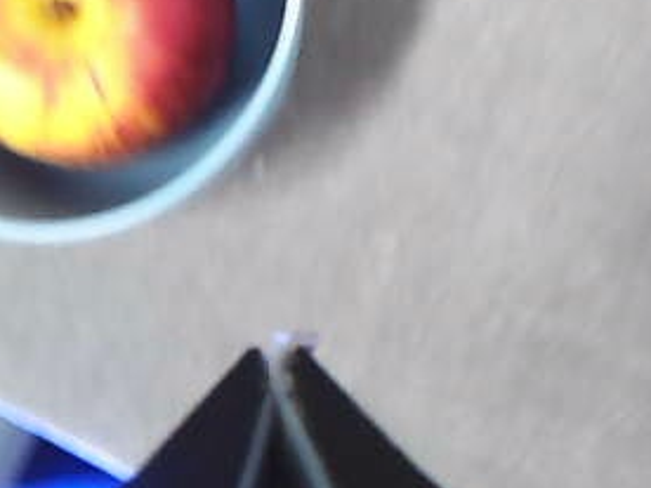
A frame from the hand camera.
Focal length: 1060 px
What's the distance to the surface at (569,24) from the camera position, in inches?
That's 11.1 inches.
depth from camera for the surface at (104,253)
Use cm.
Roughly 30.4 centimeters from the viewpoint.
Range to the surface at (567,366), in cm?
Somewhere near 27.5 centimeters.
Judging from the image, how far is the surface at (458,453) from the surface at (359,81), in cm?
Roughly 10.2 centimeters in a straight line.
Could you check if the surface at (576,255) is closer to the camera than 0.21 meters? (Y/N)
N
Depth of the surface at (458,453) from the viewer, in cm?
Roughly 27.9 centimeters from the viewpoint.
